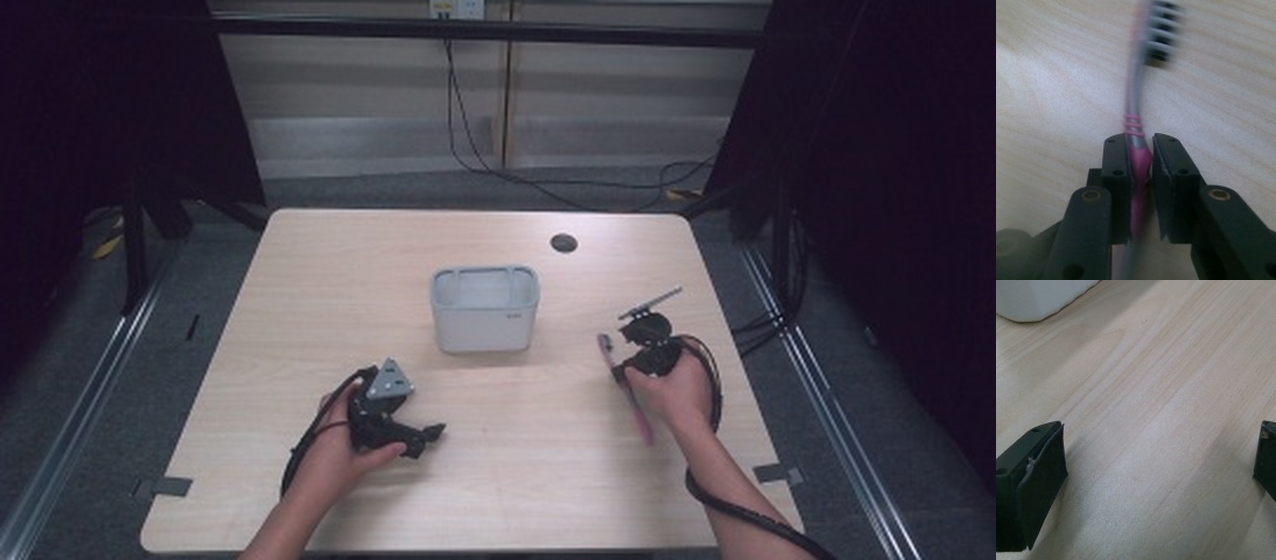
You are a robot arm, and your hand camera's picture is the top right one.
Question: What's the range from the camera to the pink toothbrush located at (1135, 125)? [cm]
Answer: I'd estimate 10.8 cm.

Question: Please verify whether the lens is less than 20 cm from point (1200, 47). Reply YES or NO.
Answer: YES

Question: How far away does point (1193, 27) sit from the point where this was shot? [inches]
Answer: 4.8 in, roughly.

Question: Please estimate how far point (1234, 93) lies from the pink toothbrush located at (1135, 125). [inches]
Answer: Just about 1.9 in.

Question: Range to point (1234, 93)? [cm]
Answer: About 11.8 cm.

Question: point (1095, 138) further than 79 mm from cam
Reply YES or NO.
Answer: YES

